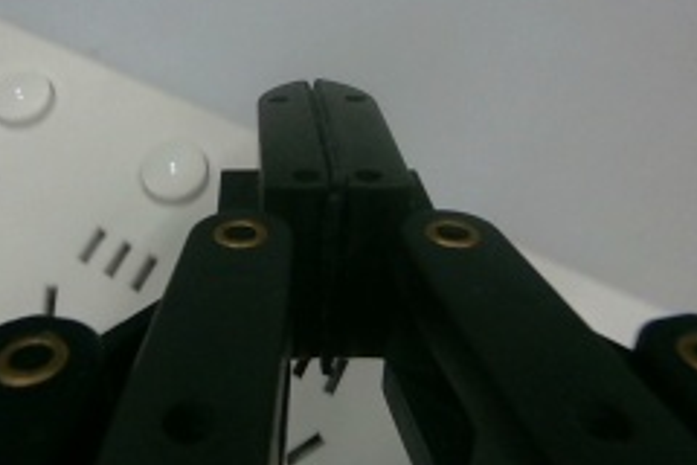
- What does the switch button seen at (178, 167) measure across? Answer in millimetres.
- 15 millimetres, roughly.
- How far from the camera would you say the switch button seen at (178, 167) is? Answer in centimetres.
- I'd estimate 13.7 centimetres.
